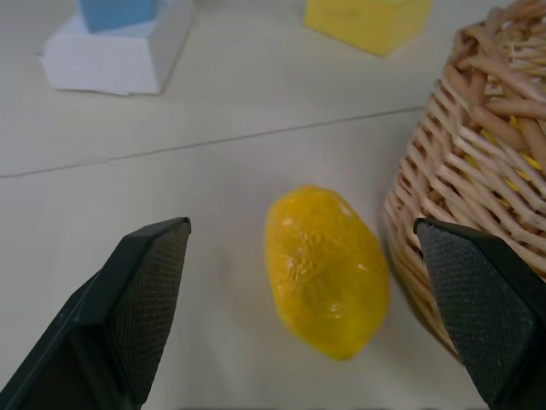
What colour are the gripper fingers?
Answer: Black or very dark
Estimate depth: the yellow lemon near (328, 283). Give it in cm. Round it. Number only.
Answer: 13
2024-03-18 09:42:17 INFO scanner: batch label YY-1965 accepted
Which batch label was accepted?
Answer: The accepted batch label was YY-1965.
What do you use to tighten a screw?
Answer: A screwdriver
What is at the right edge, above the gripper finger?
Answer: It is a woven wicker basket.
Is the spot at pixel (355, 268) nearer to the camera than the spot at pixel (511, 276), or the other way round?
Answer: spot at pixel (511, 276)
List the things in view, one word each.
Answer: Fruit, basket, blocks, gripper, table
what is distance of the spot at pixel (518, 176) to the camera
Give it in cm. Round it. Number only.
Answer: 10
